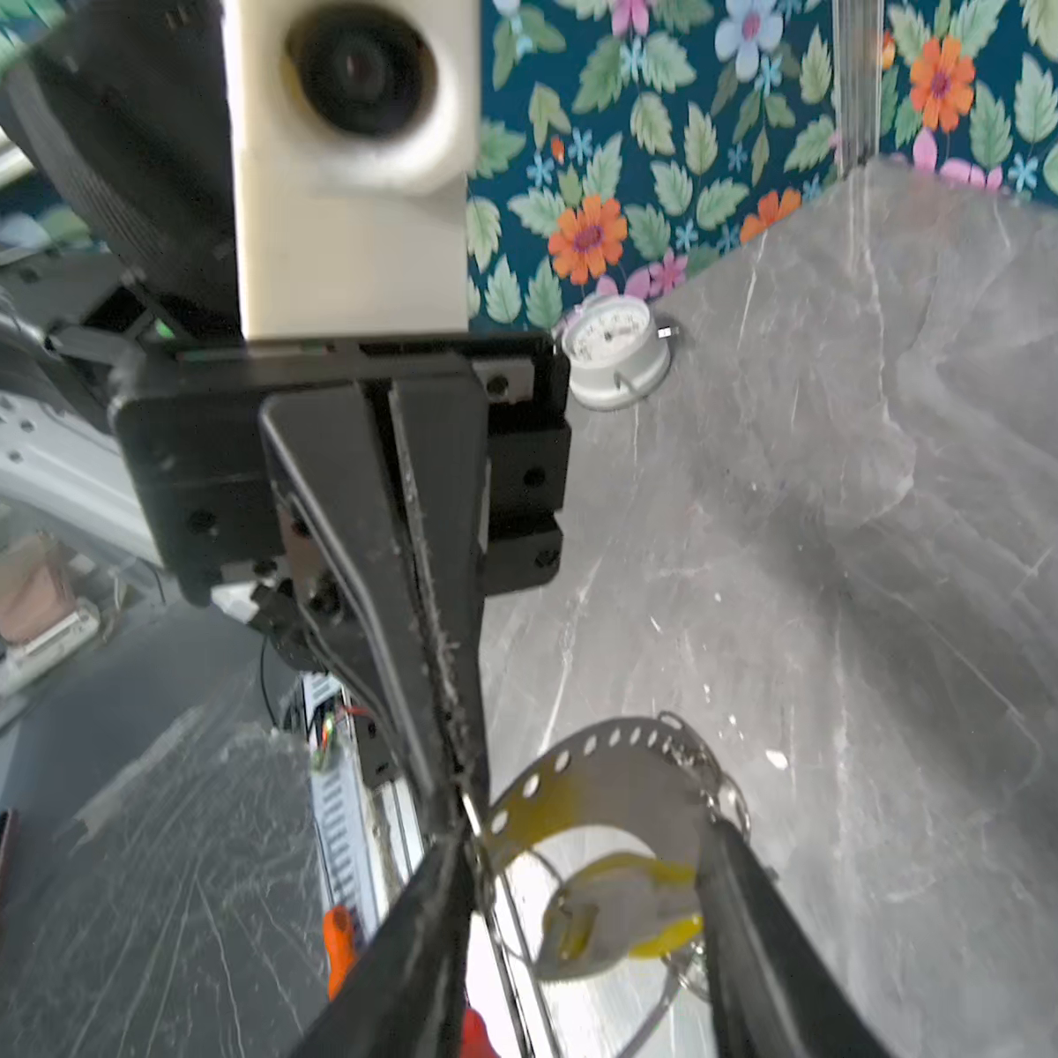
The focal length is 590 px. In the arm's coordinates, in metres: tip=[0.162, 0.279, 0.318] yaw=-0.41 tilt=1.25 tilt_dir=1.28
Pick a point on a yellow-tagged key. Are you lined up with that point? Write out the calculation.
Yellow-tagged key: at (606, 916)
Where the gripper would land if lowered straight down: (779, 1028)
Offset right in the picture ≈ -0.009 m
Offset up in the picture ≈ 0.000 m
Picture right, in the arm's axes = (cos(yaw), sin(yaw)) = (cos(-0.41), sin(-0.41)) = (0.917, -0.399)
Picture up, in the arm's axes = (-sin(yaw), cos(yaw)) = (0.399, 0.917)
Move = offset right * picture right + offset up * picture up = -0.009 * (0.917, -0.399) + 0.000 * (0.399, 0.917) = (-0.008, 0.004) m
Goal = tip + move = (0.162, 0.279) + (-0.008, 0.004) = (0.154, 0.283) m
Length of the move = sqrt((-0.008)^2 + 0.004^2) = 0.009 m
Lined up (within 0.02 m)? 0.009 < 0.02, so yes
